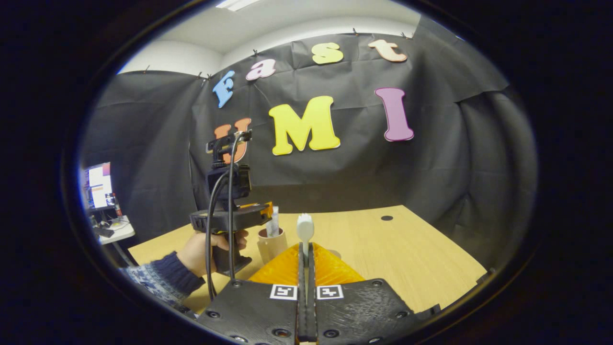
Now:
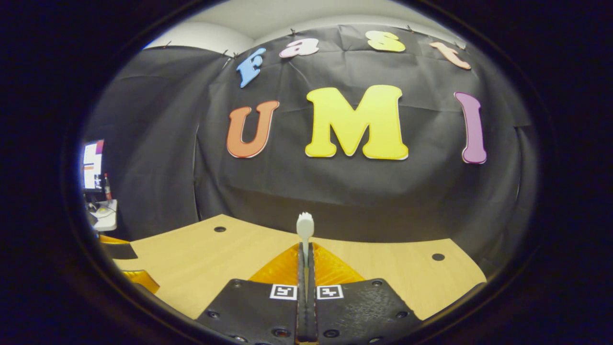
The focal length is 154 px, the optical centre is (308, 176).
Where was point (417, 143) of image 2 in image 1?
[347, 134]
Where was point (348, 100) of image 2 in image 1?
[296, 112]
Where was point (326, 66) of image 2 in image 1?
[280, 86]
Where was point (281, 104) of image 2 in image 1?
[252, 120]
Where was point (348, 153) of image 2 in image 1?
[300, 149]
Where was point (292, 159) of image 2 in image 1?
[264, 158]
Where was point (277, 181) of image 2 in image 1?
[256, 175]
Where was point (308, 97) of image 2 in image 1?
[270, 113]
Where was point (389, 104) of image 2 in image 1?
[324, 110]
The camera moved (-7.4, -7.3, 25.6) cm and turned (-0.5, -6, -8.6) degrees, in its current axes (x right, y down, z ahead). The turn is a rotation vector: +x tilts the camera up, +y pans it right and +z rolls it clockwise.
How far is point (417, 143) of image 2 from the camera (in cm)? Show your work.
Same point in image 1: (347, 134)
Lens distortion: too large to triangulate
Estimated depth ~ 39.9 cm
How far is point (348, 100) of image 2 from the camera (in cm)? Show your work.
Same point in image 1: (296, 112)
Lens distortion: too large to triangulate
Estimated depth ~ 49.7 cm
